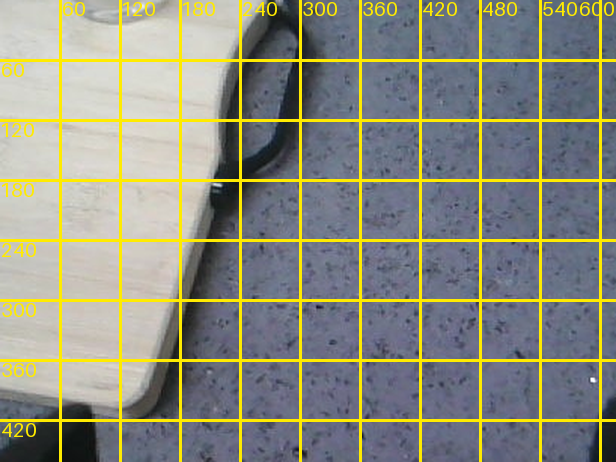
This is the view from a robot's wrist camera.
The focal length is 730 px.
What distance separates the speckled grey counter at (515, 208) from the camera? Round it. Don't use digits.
Twenty-eight centimetres.
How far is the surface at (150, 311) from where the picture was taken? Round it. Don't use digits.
Twenty-four centimetres.
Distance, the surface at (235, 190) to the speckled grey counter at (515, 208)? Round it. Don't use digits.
Eleven centimetres.
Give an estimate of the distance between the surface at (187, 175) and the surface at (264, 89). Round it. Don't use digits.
Six centimetres.
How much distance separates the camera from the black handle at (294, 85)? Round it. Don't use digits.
Thirty centimetres.
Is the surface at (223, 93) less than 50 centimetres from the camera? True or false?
True.
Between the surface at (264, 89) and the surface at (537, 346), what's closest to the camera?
The surface at (537, 346).
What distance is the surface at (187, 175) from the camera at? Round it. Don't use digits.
Twenty-seven centimetres.
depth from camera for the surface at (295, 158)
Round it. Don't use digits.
Twenty-nine centimetres.
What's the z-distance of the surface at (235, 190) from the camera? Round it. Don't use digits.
Twenty-nine centimetres.
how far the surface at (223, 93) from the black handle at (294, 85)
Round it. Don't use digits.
Three centimetres.
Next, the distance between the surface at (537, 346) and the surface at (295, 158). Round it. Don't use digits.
Twelve centimetres.
